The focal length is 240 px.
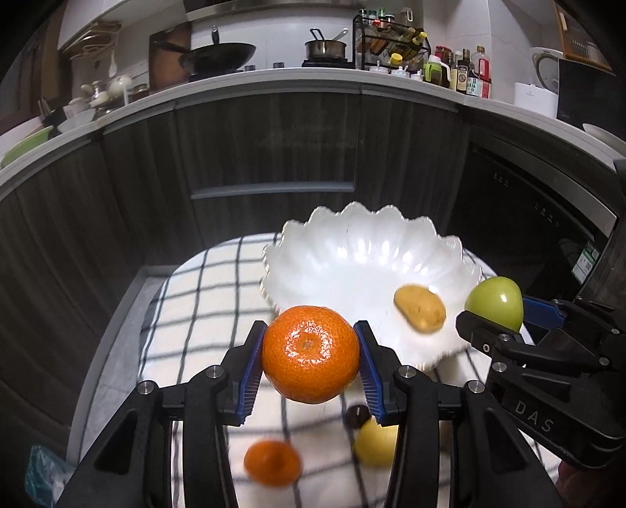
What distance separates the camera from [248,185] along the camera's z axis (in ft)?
2.529

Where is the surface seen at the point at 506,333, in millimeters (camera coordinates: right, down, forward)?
(103, 36, 92)

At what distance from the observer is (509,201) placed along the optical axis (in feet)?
1.593

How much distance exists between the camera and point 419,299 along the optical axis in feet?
0.871

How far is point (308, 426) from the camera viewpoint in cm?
19.5

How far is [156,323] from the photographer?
0.920ft

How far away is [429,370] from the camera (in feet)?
0.772

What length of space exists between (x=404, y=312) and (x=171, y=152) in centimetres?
82.9

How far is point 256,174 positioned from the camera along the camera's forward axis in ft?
2.443

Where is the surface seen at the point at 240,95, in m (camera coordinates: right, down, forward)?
(-0.210, -0.506, 0.567)

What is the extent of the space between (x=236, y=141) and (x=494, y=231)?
85.4cm

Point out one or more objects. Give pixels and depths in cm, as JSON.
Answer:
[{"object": "kitchen counter", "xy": [313, 74], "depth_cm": 52.3}, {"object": "orange tangerine", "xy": [311, 353], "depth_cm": 9.0}, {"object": "checked cloth", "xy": [203, 297], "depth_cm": 32.3}, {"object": "dark plum", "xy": [357, 414], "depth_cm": 18.5}, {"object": "small yellow-brown fruit", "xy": [420, 309], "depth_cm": 25.7}, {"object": "white scalloped bowl", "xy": [353, 250], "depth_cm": 38.5}]

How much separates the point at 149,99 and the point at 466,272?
94.0cm

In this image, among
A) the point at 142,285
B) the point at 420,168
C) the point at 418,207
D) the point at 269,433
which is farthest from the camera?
the point at 142,285

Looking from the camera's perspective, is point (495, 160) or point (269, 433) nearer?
point (269, 433)

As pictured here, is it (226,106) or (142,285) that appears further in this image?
(142,285)

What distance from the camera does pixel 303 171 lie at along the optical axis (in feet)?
2.455

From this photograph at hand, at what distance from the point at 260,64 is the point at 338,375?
4.411 feet
